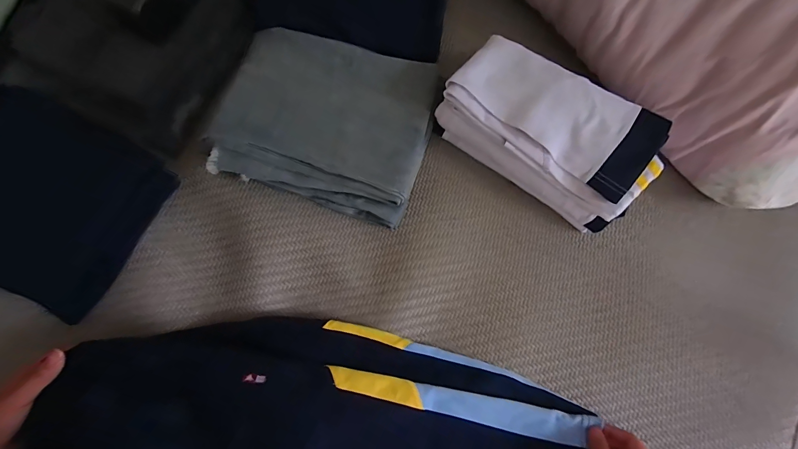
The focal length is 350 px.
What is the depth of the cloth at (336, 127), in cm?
45.9
